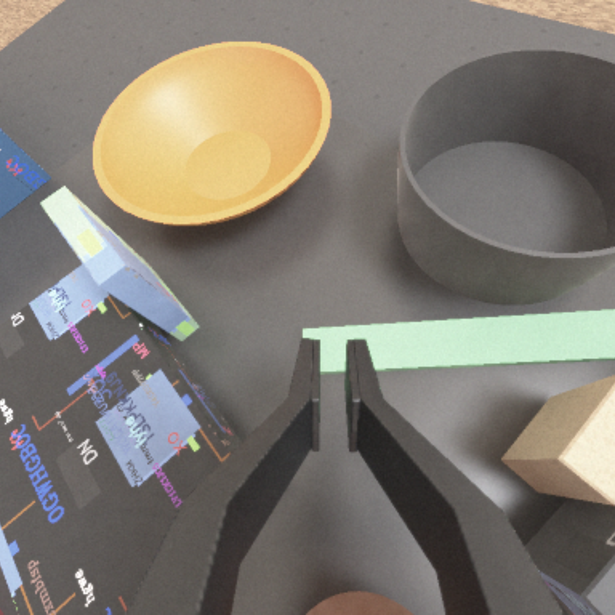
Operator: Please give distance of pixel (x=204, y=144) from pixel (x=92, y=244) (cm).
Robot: 14 cm
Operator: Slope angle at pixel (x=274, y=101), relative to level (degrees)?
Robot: 38°
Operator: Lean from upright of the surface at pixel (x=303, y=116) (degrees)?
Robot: 48°
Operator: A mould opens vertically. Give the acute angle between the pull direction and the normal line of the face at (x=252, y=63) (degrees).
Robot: 51°
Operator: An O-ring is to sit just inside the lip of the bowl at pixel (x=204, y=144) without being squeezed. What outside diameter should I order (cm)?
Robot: 13 cm
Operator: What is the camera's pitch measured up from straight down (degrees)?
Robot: 24°
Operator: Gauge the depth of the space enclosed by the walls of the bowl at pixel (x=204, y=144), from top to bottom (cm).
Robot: 3 cm
